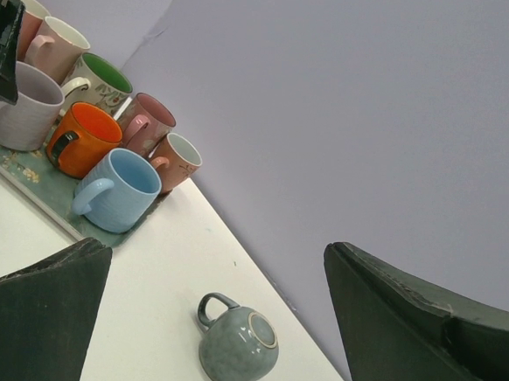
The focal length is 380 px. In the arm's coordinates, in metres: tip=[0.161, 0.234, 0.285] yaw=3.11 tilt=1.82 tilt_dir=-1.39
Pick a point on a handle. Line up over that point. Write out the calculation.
Handle: pixel (103, 183)
Where the gripper would land: below the picture
Gap right in the picture ≈ -0.024 m
Gap up in the picture ≈ 0.306 m
Picture right, in the arm's axes = (cos(yaw), sin(yaw)) = (cos(3.11), sin(3.11)) = (-1.000, 0.032)
Picture up, in the arm's axes = (-sin(yaw), cos(yaw)) = (-0.032, -1.000)
Move = gap right × picture right + gap up × picture up = -0.024 × (-1.000, 0.032) + 0.306 × (-0.032, -1.000) = (0.014, -0.307) m
Goal = tip + move = (0.161, 0.234) + (0.014, -0.307) = (0.175, -0.073) m
Length of the move = √(0.014² + (-0.307)²) = 0.307 m
Lined up to begin with (within 0.02 m)? 0.307 ≥ 0.02, so no
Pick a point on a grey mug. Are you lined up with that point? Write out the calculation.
Grey mug: pixel (240, 349)
Where the gripper would land: below the picture
Gap right in the picture ≈ 0.217 m
Gap up in the picture ≈ 0.184 m
Picture right, in the arm's axes = (cos(yaw), sin(yaw)) = (cos(3.11), sin(3.11)) = (-1.000, 0.032)
Picture up, in the arm's axes = (-sin(yaw), cos(yaw)) = (-0.032, -1.000)
Move = gap right × picture right + gap up × picture up = 0.217 × (-1.000, 0.032) + 0.184 × (-0.032, -1.000) = (-0.223, -0.177) m
Goal = tip + move = (0.161, 0.234) + (-0.223, -0.177) = (-0.062, 0.057) m
Length of the move = √((-0.223)² + (-0.177)²) = 0.285 m
Lined up (within 0.02 m)? 0.285 ≥ 0.02, so no
